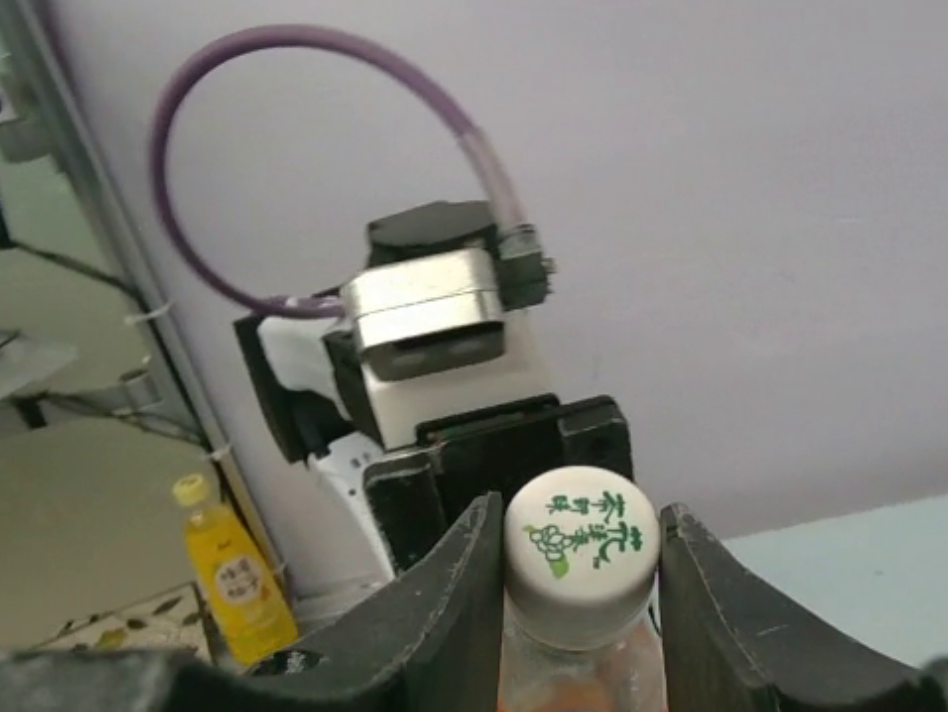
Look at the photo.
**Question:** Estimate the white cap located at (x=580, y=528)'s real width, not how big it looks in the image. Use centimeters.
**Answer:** 2.1

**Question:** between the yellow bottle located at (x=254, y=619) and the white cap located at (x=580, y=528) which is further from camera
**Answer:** yellow bottle

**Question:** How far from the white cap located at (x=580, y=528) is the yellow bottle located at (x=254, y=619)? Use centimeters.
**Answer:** 77.4

